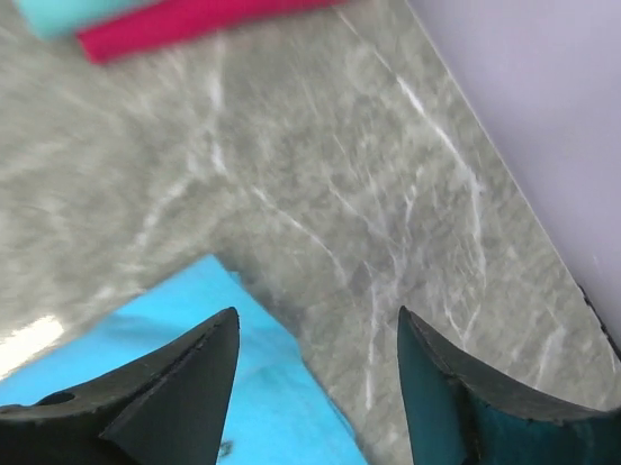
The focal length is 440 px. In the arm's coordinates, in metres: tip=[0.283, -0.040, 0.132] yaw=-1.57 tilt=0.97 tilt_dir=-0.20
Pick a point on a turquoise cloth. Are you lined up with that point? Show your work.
Turquoise cloth: at (51, 17)
Going straight down, the gripper lands at: (266, 310)
Offset right in the picture ≈ -0.111 m
Offset up in the picture ≈ 0.144 m
Picture right, in the arm's axes = (cos(yaw), sin(yaw)) = (cos(-1.57), sin(-1.57)) = (0.001, -1.000)
Picture up, in the arm's axes = (-sin(yaw), cos(yaw)) = (1.000, 0.001)
Move = offset right · picture right + offset up · picture up = -0.111 · (0.001, -1.000) + 0.144 · (1.000, 0.001) = (0.144, 0.111) m
New position = tip + move = (0.283, -0.040) + (0.144, 0.111) = (0.427, 0.071) m
Distance to move = √(0.144² + 0.111²) = 0.182 m
Lined up (within 0.02 m)? 0.182 ≥ 0.02, so no
